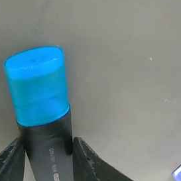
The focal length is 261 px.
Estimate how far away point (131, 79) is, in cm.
14.3
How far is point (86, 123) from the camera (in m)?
0.155
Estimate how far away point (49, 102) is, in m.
0.118
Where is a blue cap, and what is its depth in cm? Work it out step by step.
Position in the image: (42, 116)
Edges: (31, 49), (48, 123)
Size in the image = √((48 − 31)² + (123 − 49)²) = 76 px
Real size ≈ 3.5 cm
Distance from the camera = focal length × real size / size in the image = 261 × 3.5 / 76 = 12.0 cm
